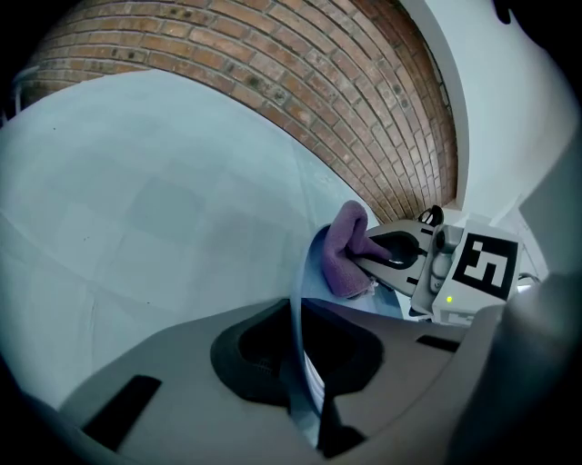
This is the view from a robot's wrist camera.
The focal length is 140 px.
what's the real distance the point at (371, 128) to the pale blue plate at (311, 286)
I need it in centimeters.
Around 62.7 centimeters.

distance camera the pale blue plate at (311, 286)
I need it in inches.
Around 5.4 inches.

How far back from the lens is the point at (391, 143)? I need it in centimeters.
It's 47.0 centimeters away.

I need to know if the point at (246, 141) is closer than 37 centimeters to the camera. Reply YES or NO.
YES

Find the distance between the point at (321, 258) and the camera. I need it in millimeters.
Roughly 149 millimeters.

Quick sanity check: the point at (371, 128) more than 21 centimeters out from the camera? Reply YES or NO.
YES

